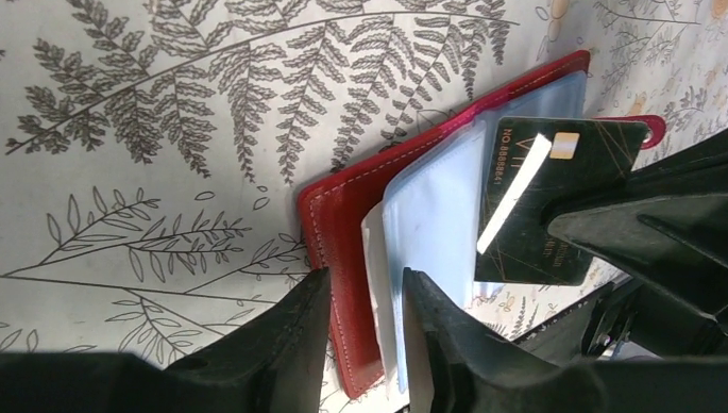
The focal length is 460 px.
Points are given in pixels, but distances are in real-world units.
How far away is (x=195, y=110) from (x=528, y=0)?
0.438ft

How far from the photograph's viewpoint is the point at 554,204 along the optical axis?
0.186 meters

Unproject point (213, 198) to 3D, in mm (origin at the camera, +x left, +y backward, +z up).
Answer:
(40, -121, 2)

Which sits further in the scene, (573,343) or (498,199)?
(573,343)

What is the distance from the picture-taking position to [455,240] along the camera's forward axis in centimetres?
18.1

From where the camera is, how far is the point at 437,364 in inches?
2.90

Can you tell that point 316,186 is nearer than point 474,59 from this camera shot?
Yes

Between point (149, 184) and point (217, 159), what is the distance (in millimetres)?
17

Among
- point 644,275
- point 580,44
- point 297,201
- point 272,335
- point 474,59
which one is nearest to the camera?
point 272,335

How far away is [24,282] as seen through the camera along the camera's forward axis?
99 millimetres

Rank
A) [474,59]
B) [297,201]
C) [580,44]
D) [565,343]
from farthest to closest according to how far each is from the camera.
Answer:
[565,343] > [580,44] > [474,59] > [297,201]

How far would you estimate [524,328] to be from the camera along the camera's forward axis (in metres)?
0.303

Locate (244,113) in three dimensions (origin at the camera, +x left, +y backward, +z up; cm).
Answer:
(3.0, -11.8, 2.4)

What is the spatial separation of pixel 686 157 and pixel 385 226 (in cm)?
12.5

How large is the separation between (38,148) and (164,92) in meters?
0.027

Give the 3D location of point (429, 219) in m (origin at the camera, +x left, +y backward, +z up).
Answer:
(-0.023, -0.162, -0.005)

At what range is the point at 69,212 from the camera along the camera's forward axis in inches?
3.93

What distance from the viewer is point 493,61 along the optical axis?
17.4 centimetres

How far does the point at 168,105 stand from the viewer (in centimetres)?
10.5

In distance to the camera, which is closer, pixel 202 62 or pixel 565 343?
pixel 202 62

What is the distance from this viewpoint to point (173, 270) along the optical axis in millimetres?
121
